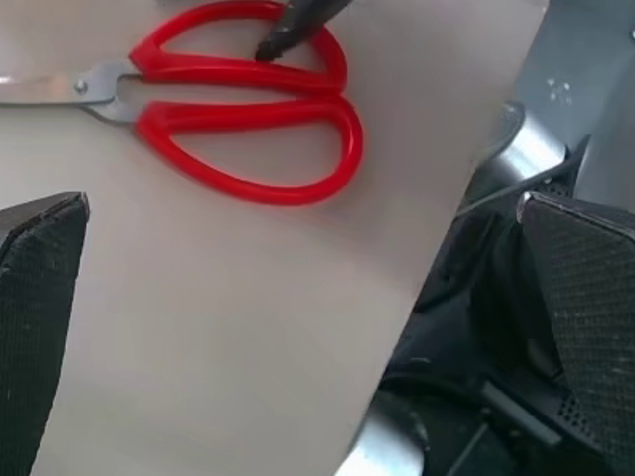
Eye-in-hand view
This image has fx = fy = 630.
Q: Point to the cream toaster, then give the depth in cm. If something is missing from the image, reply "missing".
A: missing
Q: At which pixel can you see the scissors, and how far away, in cm? If something is missing from the image, reply "missing".
A: (211, 98), 22.7 cm
Q: How far does the point at (443, 408) lie from the point of view of this shot in cm?
A: ~33.2 cm
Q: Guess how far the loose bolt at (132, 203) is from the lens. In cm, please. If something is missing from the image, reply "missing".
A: missing
